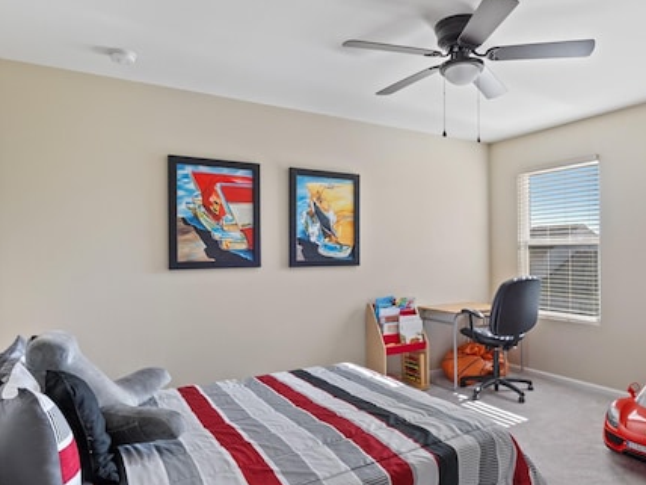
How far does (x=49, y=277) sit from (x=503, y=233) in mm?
4141

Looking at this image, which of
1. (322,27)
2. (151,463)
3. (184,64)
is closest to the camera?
(151,463)

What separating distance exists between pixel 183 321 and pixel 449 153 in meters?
3.09

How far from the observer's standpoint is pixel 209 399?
8.49 feet

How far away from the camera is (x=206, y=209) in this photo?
375 centimetres

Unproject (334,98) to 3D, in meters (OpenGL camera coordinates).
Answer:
(0.11, 1.15, -3.81)

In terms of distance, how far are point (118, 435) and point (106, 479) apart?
0.77 ft

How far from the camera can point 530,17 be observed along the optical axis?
7.76 ft

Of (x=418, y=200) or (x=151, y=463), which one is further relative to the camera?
(x=418, y=200)

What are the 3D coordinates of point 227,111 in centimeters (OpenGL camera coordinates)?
(-73, 104, -387)

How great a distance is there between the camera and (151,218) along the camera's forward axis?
11.9 ft

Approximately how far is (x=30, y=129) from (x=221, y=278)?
1559 mm

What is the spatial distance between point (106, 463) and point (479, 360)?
3.68 m

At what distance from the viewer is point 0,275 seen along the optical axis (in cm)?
323

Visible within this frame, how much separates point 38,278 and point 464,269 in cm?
376

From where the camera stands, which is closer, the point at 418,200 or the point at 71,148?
the point at 71,148

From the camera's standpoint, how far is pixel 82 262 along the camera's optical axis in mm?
3425

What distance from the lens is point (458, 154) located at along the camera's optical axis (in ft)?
16.3

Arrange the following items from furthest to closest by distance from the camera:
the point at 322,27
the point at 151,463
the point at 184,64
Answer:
the point at 184,64 → the point at 322,27 → the point at 151,463

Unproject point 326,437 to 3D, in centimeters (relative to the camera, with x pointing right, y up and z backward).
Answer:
(2, -83, -201)

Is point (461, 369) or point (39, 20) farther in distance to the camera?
point (461, 369)

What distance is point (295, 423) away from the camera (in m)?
2.18

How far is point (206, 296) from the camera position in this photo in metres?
3.78
